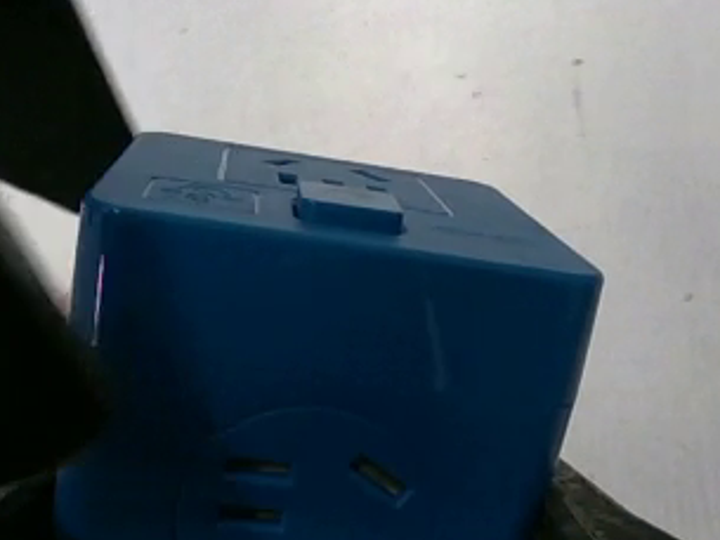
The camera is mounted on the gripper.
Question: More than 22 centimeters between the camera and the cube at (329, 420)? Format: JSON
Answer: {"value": false}

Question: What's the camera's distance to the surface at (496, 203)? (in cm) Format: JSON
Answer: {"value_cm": 14}

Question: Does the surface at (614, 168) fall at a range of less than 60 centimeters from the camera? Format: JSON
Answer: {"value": true}

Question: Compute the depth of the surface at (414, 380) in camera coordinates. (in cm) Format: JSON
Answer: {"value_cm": 11}

